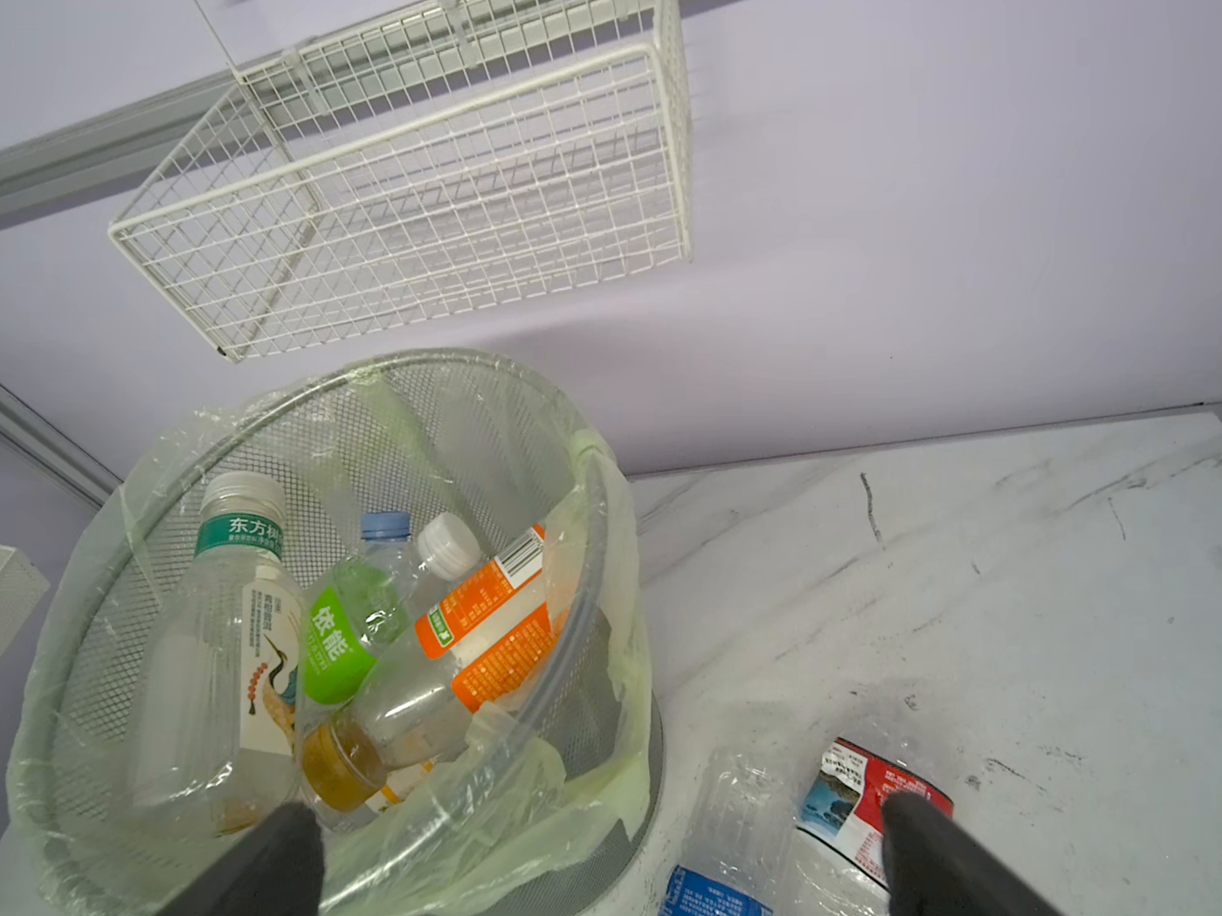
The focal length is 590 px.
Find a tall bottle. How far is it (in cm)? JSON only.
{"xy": [210, 774], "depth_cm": 23.3}
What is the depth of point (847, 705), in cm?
43.4
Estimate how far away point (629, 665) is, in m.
0.24
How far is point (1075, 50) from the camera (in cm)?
33.8
